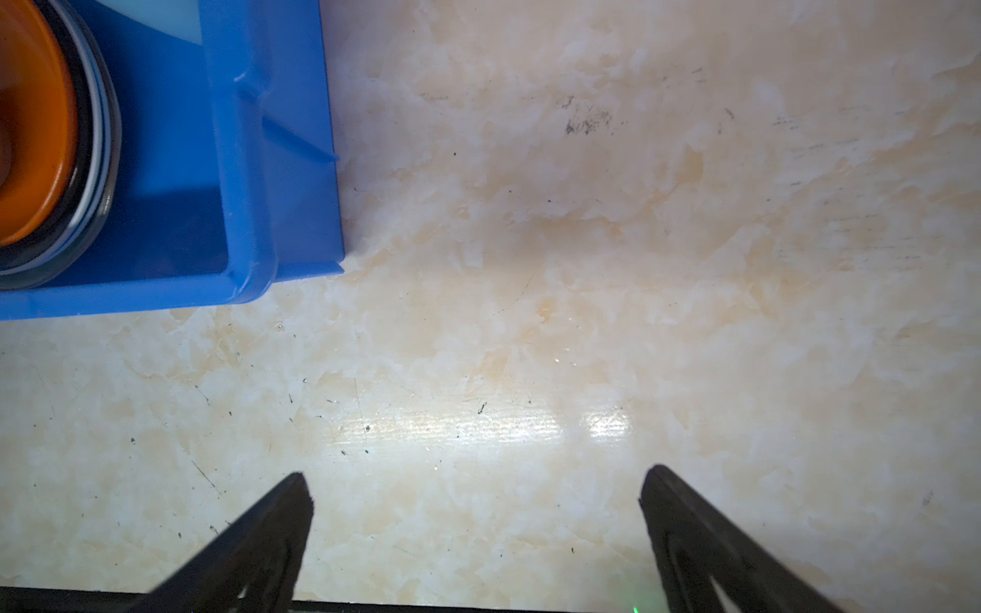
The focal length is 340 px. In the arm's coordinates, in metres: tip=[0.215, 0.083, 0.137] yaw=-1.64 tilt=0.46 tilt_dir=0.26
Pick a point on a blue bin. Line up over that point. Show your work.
Blue bin: pixel (202, 171)
Going straight down, the gripper lands at: (505, 367)
Offset right in the image ≈ -0.209 m
Offset up in the image ≈ 0.125 m
Image right, in the arm's axes = (cos(yaw), sin(yaw)) = (cos(-1.64), sin(-1.64)) = (-0.069, -0.998)
Image up, in the arm's axes = (-sin(yaw), cos(yaw)) = (0.998, -0.069)
Move = offset right × image right + offset up × image up = -0.209 × (-0.069, -0.998) + 0.125 × (0.998, -0.069) = (0.139, 0.200) m
Goal = tip + move = (0.215, 0.083) + (0.139, 0.200) = (0.354, 0.283) m
Length of the move = √(0.139² + 0.200²) = 0.244 m
Lined up before moving (within 0.02 m)? 0.244 ≥ 0.02, so no
